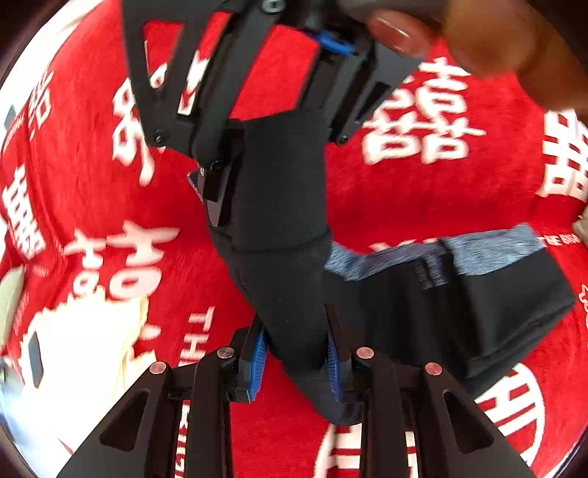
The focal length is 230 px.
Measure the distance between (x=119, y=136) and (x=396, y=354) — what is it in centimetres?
44.7

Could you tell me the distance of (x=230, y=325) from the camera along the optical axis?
25.3cm

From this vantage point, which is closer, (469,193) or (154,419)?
(154,419)

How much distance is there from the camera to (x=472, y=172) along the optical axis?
228 millimetres

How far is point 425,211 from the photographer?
0.287m

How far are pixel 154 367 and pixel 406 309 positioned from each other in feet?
0.755

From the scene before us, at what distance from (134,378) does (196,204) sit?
0.825 ft

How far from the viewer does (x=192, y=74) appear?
0.637 ft

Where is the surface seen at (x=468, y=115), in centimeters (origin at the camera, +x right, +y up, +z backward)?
(21.4, 16.6, -18.3)

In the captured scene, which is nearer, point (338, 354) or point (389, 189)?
point (338, 354)

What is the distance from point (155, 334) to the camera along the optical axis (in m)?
0.247

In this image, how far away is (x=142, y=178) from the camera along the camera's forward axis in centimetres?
26.1

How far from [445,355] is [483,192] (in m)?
0.243

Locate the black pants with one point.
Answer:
(283, 235)

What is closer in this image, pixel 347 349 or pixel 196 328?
pixel 347 349

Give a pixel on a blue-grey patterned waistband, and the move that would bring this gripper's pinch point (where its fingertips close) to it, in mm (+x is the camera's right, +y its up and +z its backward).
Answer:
(488, 250), offset (233, 34, -71)

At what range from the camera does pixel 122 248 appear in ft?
1.188

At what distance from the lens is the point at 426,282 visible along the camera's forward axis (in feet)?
0.728

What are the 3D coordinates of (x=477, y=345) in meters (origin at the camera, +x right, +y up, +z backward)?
(0.164, -0.086, -0.144)

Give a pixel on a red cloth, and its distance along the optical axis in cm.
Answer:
(422, 205), 28.0 cm
